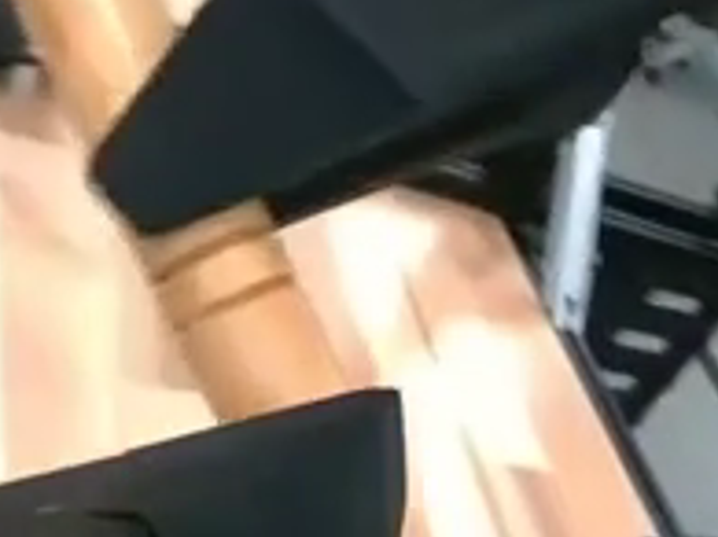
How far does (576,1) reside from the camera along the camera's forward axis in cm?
13.4

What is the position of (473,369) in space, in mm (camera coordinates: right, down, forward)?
(64, 55, 651)

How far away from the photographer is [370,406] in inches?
4.04

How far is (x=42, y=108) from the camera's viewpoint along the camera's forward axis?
0.66 metres

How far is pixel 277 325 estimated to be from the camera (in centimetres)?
14.5

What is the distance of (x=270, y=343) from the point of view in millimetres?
144

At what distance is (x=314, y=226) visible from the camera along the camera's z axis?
69.5 centimetres

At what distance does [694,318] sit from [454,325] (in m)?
0.30

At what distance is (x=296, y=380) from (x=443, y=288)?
56.3cm

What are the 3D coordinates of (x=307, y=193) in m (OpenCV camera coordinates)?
(-0.005, -0.009, 0.142)

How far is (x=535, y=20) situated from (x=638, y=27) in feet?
0.04

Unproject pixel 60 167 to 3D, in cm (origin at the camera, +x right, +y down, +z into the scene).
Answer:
(-14.4, -5.1, 62.0)

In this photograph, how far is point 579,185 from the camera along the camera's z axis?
2.438ft

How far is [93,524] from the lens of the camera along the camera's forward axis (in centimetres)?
6.5

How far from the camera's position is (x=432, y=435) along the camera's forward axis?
58.9cm
